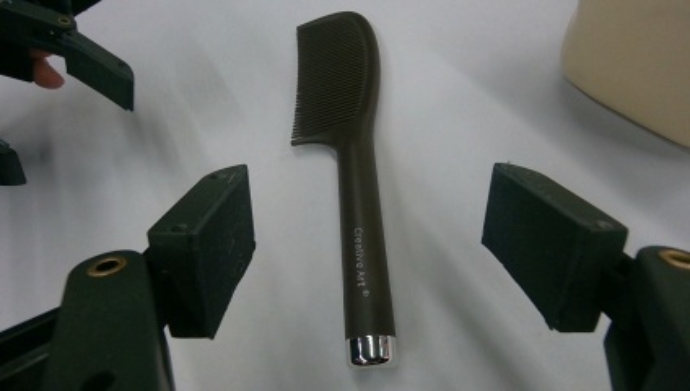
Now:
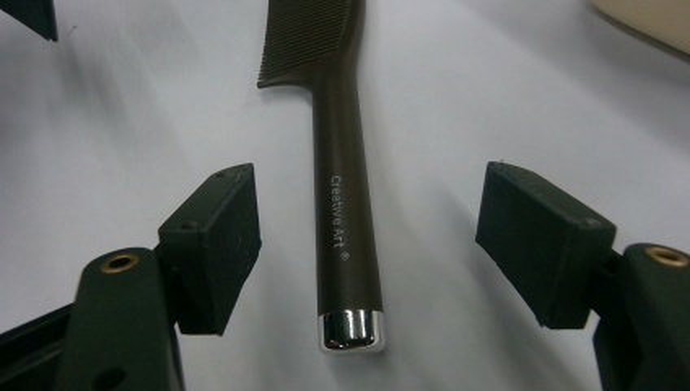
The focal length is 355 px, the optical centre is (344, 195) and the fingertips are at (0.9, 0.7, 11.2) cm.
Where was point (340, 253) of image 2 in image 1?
[363, 290]
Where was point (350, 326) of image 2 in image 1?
[371, 348]
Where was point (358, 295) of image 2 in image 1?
[377, 324]
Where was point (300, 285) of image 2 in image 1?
[329, 313]
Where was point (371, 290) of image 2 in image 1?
[387, 320]
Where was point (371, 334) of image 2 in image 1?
[387, 354]
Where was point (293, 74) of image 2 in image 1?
[320, 134]
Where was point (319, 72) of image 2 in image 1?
[342, 134]
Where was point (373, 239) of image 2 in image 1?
[388, 278]
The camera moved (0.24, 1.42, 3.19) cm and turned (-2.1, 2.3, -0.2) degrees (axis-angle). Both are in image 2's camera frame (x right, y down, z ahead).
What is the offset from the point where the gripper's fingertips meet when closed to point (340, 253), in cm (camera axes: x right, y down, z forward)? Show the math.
Same point in image 1: (363, 290)
Lens distortion: small
With the camera's turn undone = (363, 290) rotated by (2.1, -2.3, 0.2) degrees = (348, 276)
Parallax in y = 276 − 253 = 23 px
Pixels from centre = 276 − 195 = 81 px
Depth = (focal length × move down − pixels from centre × move ahead) ÷ parallax = (355 × 1.42 − 81 × 3.19) ÷ 23 = (504.1 − 258.39) ÷ 23 = 245.71 ÷ 23 = 10.7 cm
Right of the camera = (x − centre x) × depth ÷ focal length = (340 − 344) × 10.7 ÷ 355 = -0.1 cm
Down from the camera = (y − centre y) × depth ÷ focal length = (253 − 195) × 10.7 ÷ 355 = 1.7 cm
Offset = (right, down, depth) − fingertips = (-0.1, 1.7, 10.7) − (0.9, 0.7, 11.2) = (-1.0, 1.0, -0.5) cm
Would the fingertips close on that exact spot? yes
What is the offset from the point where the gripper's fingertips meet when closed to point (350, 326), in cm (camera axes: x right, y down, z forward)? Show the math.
Same point in image 1: (371, 348)
Lens distortion: small
With the camera's turn undone = (371, 348) rotated by (2.1, -2.3, 0.2) degrees = (356, 333)
Parallax in y = 333 − 326 = 7 px, too small to triangulate
Depth ≈ 9.3 cm
Right of the camera = (x − centre x) × depth ÷ focal length = (350 − 344) × 9.3 ÷ 355 = 0.2 cm
Down from the camera = (y − centre y) × depth ÷ focal length = (326 − 195) × 9.3 ÷ 355 = 3.4 cm
Offset = (right, down, depth) − fingertips = (0.2, 3.4, 9.3) − (0.9, 0.7, 11.2) = (-0.7, 2.7, -1.9) cm
Would the fingertips close on that exact spot? no
